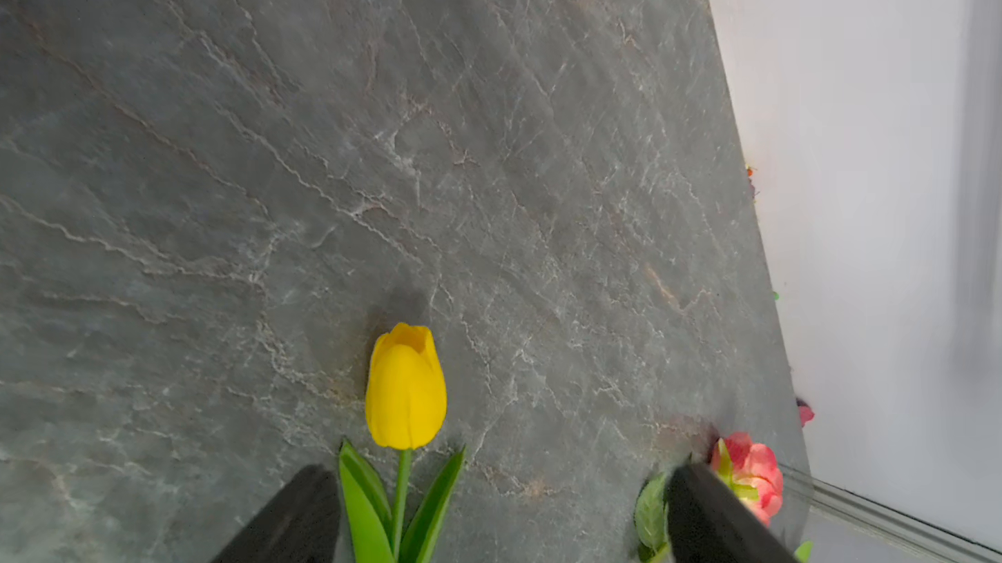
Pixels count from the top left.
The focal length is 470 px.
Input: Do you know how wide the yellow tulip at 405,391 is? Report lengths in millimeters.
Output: Maybe 31 millimeters.
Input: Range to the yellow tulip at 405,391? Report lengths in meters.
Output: Roughly 0.181 meters.
